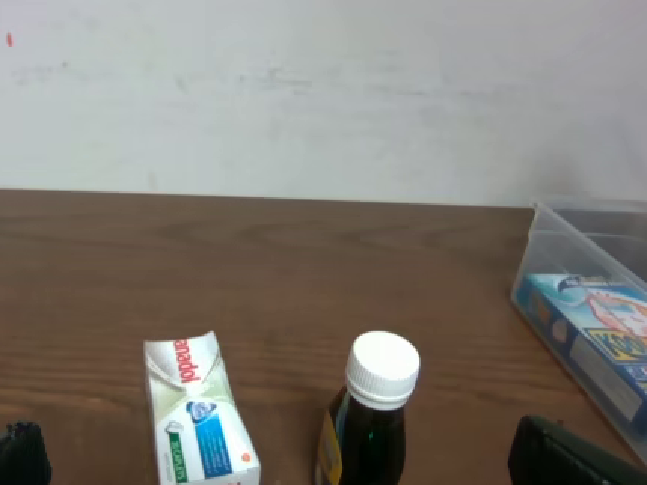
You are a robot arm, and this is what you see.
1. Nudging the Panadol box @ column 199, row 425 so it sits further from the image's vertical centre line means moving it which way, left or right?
Left
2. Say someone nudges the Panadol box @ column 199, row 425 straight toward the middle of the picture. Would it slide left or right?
Right
